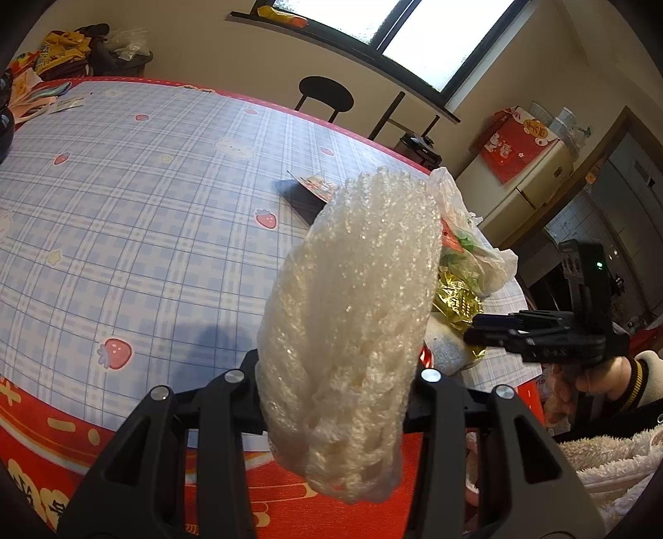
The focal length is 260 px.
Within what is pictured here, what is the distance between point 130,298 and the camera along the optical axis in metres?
0.158

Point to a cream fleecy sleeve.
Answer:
(613, 452)

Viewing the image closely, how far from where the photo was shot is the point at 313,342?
2.84 inches

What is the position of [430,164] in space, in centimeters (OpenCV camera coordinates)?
(54.9, -56.5, 127.6)

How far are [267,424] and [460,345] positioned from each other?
0.279 meters

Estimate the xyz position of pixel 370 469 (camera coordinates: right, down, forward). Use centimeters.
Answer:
(1.2, 6.2, 5.9)

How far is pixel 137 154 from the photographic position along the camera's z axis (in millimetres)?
239

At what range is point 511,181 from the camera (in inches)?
53.02

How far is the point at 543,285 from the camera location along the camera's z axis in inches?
98.56

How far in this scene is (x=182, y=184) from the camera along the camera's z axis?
25.1 centimetres

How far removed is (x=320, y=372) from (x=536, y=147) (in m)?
1.912

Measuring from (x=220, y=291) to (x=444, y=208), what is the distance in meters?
0.326

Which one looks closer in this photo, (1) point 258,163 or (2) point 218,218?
(2) point 218,218

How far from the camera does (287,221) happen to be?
29.4cm

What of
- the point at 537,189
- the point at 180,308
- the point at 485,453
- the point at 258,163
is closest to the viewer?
the point at 485,453

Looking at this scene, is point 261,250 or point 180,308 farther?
point 261,250

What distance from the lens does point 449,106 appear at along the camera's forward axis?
1431 millimetres

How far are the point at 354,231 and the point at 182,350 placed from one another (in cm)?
16.2
